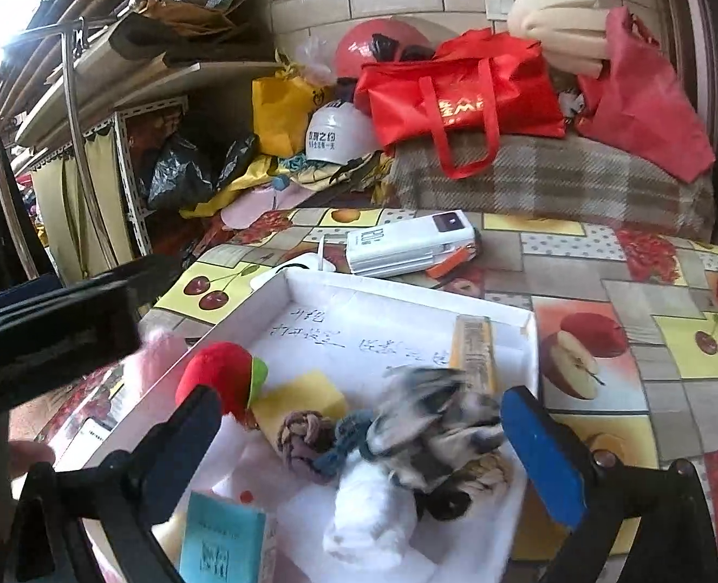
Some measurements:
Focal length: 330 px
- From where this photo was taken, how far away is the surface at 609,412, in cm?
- 19.5 centimetres.
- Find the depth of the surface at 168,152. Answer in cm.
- 79.3 centimetres.
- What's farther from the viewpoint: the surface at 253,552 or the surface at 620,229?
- The surface at 620,229.
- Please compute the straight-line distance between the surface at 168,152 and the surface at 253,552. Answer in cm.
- 99.3 centimetres.
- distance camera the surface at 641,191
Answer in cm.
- 43.8 centimetres.
